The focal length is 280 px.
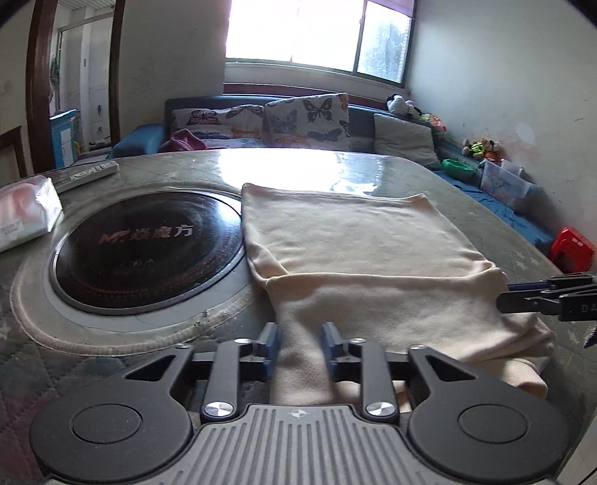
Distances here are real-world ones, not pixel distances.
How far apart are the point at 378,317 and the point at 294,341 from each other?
0.204ft

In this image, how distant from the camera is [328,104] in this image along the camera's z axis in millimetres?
1710

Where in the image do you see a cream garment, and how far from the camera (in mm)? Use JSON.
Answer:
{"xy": [355, 242], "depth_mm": 284}

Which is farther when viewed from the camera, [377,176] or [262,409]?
[377,176]

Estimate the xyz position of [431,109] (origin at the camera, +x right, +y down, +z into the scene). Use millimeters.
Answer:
(1385, -1582, 2313)

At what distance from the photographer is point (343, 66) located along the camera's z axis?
2.343 meters

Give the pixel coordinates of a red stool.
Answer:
(570, 248)

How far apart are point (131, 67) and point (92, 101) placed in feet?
7.980

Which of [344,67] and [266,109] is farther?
[344,67]

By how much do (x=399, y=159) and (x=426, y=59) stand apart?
262.9 centimetres

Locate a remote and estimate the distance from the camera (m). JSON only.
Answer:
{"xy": [89, 173], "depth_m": 0.363}

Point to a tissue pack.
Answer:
[26,209]

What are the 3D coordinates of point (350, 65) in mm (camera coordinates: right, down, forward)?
(551, -2077, 2351)

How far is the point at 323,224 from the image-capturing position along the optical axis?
0.304 metres

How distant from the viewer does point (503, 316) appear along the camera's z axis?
0.204 meters

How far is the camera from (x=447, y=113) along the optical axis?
213.3 centimetres

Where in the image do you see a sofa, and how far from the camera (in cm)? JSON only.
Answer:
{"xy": [362, 124], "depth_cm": 193.9}

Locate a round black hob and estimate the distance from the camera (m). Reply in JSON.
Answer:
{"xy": [149, 249], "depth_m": 0.246}

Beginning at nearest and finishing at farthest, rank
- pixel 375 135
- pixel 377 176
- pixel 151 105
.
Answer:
pixel 377 176
pixel 151 105
pixel 375 135

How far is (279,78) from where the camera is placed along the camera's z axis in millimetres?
2183

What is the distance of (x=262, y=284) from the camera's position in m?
0.213

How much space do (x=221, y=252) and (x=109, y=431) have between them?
0.726 feet

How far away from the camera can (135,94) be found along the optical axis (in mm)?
1395
